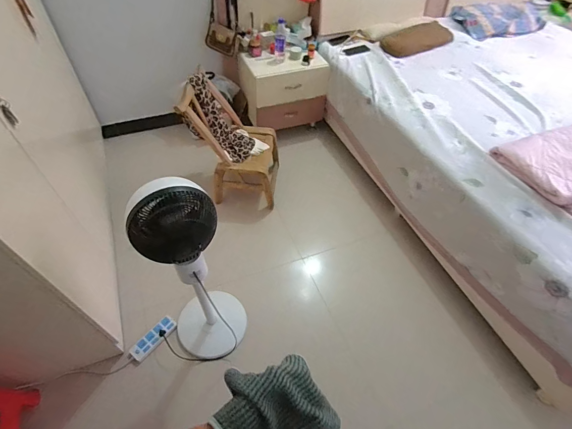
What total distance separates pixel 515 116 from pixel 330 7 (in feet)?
3.716

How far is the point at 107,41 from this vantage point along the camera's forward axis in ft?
6.166

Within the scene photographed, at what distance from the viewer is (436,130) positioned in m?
1.469

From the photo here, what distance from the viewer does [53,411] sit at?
107.8cm

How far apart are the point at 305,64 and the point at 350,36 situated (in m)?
0.358

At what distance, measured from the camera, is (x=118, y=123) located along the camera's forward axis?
2.107 meters

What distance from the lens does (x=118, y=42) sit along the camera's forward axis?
1904 mm

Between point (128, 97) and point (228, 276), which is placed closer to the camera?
point (228, 276)

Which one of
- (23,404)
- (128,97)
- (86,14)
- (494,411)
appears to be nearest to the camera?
(23,404)

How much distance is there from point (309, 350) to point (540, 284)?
991 mm

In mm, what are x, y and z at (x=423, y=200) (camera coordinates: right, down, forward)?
(637, -65, 1521)

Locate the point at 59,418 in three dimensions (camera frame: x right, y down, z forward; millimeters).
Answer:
(-806, 724, 1080)

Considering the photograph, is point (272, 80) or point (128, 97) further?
point (128, 97)

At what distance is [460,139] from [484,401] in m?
1.163

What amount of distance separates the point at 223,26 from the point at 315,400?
1.916 meters

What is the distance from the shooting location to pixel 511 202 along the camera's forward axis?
121.5 centimetres

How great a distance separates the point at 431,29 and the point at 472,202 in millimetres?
1267

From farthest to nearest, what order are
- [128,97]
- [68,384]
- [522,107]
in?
1. [128,97]
2. [522,107]
3. [68,384]

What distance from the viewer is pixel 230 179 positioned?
1.745 metres

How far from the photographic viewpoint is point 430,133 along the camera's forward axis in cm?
145.0

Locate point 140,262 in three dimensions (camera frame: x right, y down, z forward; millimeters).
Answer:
(-653, 215, 1407)

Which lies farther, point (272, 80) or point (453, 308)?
point (272, 80)

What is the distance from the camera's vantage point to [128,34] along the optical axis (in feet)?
6.269
